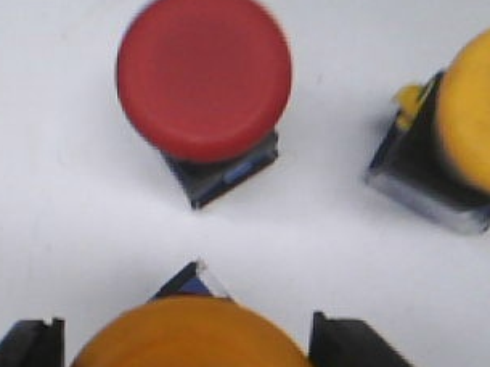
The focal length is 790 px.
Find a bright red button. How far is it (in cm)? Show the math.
Position in the image: (203, 70)
Endpoints: (118, 74), (289, 74)
Apparent size = 289 - 118 = 171 px
Actual size ≈ 3.7 cm
Distance = focal length × actual size / apparent size = 790 × 3.7 / 171 = 17.1 cm
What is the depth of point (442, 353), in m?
0.235
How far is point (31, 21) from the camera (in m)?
0.253
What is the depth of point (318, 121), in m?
0.246
